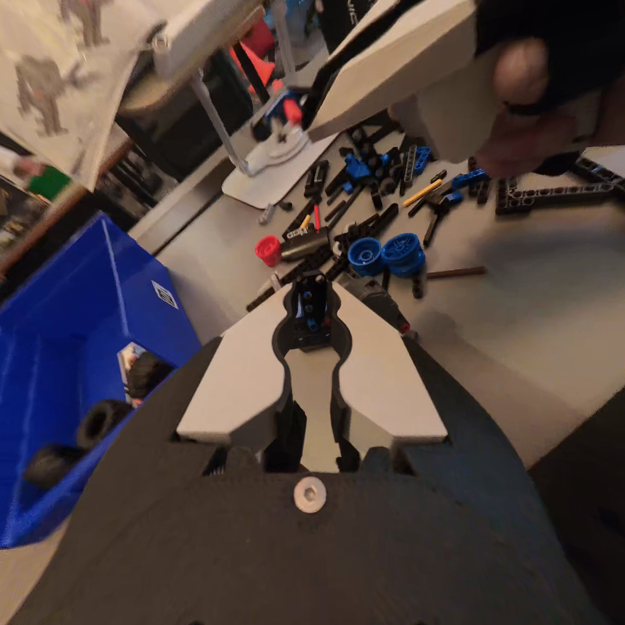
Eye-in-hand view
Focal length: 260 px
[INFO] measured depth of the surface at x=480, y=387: 166 millimeters.
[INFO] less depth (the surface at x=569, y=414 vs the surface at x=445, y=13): The surface at x=445, y=13.
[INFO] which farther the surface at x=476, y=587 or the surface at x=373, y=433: The surface at x=373, y=433.
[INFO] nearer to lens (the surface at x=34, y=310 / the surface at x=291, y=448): The surface at x=291, y=448.
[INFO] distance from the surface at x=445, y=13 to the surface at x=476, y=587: 140 millimeters.
